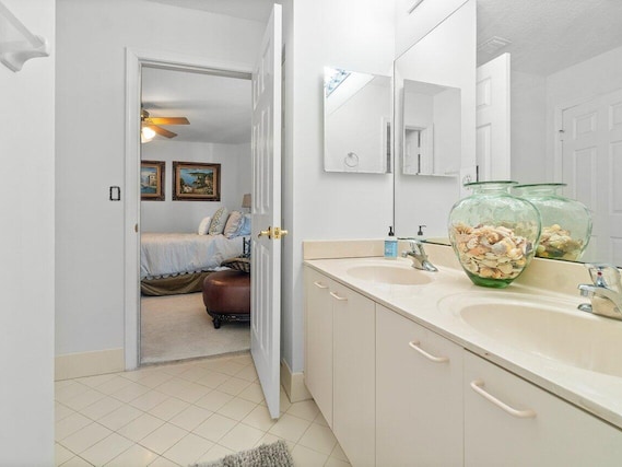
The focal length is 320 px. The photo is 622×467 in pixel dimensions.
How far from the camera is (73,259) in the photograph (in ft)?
6.62

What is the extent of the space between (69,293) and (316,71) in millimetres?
2025

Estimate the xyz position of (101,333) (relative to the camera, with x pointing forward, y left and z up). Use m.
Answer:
(2.08, 1.36, -0.65)

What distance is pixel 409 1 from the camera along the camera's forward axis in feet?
5.99

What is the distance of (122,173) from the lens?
2.09 meters

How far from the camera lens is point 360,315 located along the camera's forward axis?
3.60 feet

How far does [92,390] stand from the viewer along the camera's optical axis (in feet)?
6.15

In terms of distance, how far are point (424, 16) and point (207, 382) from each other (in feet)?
8.06

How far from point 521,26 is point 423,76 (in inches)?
23.6

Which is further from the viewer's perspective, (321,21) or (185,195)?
(185,195)

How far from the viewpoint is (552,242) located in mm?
1058

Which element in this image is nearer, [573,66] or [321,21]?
[573,66]

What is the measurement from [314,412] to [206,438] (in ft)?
1.76

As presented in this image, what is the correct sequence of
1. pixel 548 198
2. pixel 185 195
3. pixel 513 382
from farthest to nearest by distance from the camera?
pixel 185 195, pixel 548 198, pixel 513 382

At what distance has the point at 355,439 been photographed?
1119 millimetres

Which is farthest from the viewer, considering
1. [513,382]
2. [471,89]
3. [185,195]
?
[185,195]

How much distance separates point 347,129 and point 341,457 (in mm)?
1620

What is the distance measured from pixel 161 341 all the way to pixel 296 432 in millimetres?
1565

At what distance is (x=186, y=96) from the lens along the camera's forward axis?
12.6 ft

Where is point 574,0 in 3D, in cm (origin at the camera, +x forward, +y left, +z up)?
(103, -85, 75)

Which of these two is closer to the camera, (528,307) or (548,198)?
(528,307)

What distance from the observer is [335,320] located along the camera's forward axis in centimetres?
132

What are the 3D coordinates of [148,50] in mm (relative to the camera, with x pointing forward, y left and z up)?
(2102, 1069, 1200)
